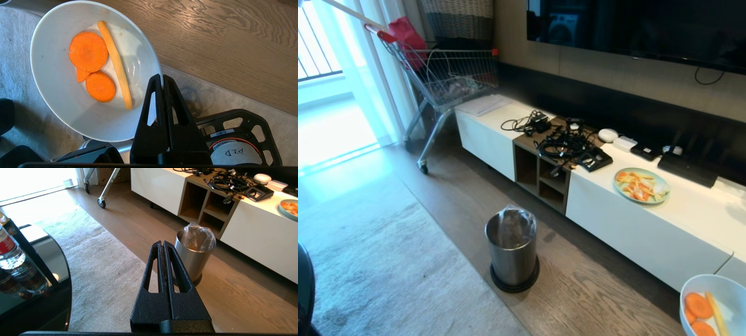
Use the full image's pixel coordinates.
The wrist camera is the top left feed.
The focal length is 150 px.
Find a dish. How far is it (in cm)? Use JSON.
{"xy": [58, 97], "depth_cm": 15.1}
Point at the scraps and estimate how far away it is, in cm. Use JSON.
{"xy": [89, 52], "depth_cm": 15.5}
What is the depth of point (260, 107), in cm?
77.2
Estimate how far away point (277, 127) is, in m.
0.79
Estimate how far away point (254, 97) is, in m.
0.77
